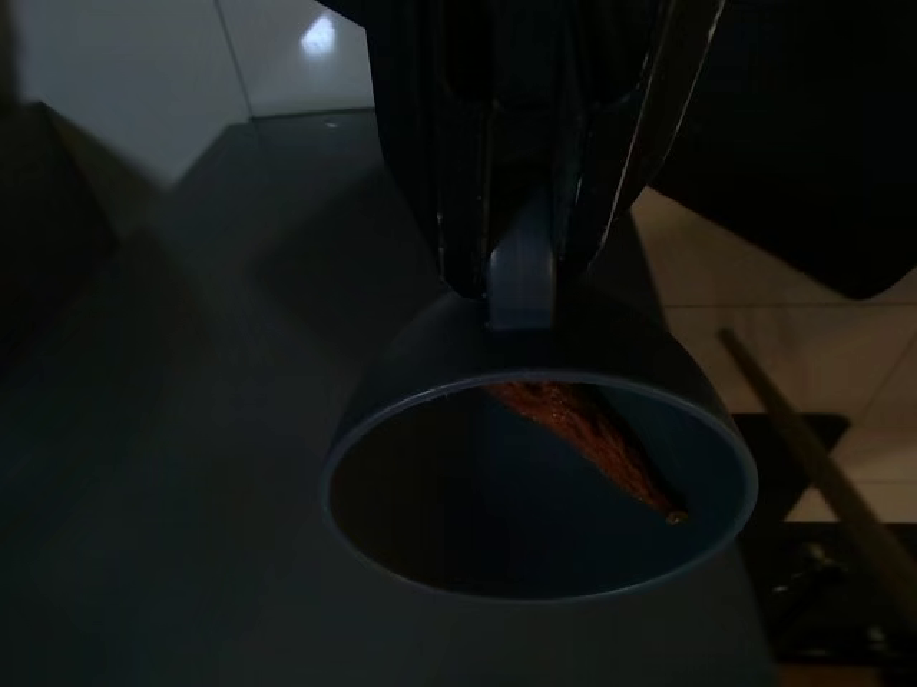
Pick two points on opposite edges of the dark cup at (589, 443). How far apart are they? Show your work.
True span ≈ 6.8 cm
Edge pixels: (329, 455), (740, 437)
Apparent span = √((740 − 329)² + (455 − 437)²) = 411 px
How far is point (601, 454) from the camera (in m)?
0.133
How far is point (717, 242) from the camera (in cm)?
89.9
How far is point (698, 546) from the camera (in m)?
0.126
